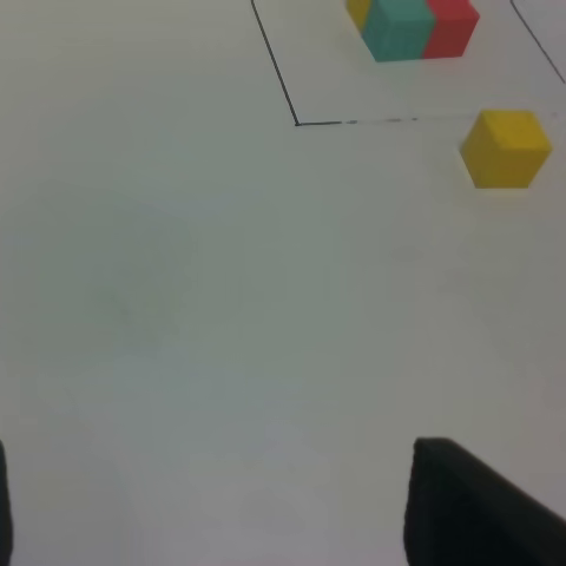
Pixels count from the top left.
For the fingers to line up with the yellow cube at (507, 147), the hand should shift 21 cm right.
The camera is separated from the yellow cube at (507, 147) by 48 cm.
